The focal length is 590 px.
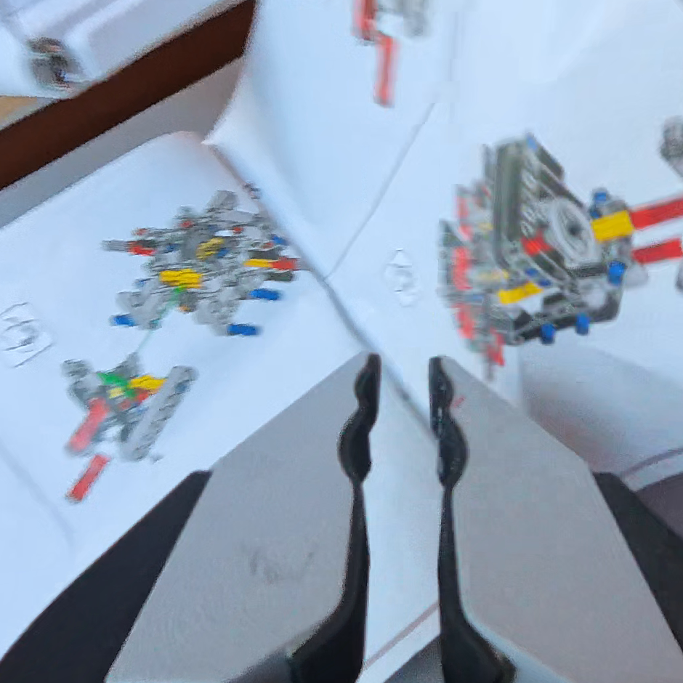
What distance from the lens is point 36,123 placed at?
0.800 feet

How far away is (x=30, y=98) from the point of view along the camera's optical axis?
7.22 inches

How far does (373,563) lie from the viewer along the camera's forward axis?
0.188 m

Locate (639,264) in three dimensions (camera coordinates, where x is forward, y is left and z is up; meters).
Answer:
(0.141, -0.075, 0.018)

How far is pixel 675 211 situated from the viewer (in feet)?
0.441

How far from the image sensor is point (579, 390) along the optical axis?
166mm

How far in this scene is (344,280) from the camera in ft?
0.738

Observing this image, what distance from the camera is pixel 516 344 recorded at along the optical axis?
0.580 ft

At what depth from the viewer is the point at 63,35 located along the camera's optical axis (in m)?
0.163

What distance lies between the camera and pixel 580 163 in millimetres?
145
